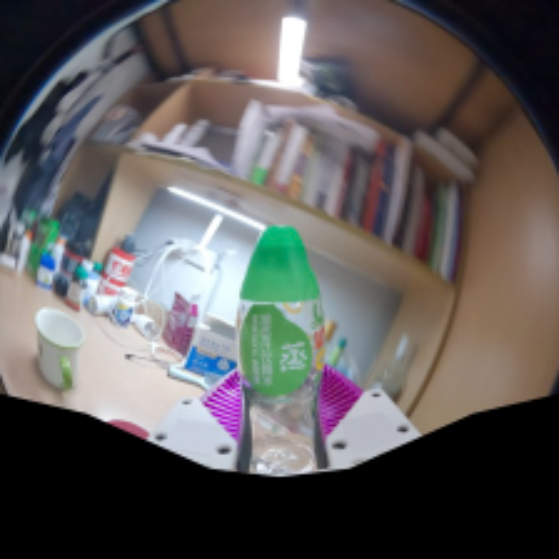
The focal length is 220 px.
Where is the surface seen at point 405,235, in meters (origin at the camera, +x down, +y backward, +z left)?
(-0.096, -0.431, -0.286)

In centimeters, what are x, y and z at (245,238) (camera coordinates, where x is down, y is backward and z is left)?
(-14.5, -77.8, 12.2)

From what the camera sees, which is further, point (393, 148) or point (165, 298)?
point (165, 298)

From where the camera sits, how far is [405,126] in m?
0.515

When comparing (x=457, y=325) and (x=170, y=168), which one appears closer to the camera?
(x=457, y=325)

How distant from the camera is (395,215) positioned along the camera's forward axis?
0.410 metres

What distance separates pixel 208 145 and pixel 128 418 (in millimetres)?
987

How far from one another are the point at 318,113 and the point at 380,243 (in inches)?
13.96

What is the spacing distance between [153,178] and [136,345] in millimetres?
523

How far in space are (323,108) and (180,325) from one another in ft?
2.225

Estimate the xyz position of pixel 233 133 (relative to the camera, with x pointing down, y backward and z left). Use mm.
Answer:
(-629, -782, 201)

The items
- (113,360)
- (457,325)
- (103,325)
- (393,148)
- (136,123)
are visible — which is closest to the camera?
(113,360)

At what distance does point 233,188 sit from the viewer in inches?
17.31

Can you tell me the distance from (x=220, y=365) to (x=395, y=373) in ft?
1.460

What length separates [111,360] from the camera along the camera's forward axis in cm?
31.6

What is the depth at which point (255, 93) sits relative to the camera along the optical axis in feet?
1.574

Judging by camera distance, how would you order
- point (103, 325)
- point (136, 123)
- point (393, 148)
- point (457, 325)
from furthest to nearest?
point (136, 123) → point (393, 148) → point (103, 325) → point (457, 325)

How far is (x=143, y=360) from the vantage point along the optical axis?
40.3 cm

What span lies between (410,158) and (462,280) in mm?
376

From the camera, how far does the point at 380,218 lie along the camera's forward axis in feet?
1.412

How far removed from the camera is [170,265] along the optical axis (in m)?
0.758

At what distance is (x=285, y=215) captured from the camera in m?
0.482

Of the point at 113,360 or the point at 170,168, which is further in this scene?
the point at 170,168
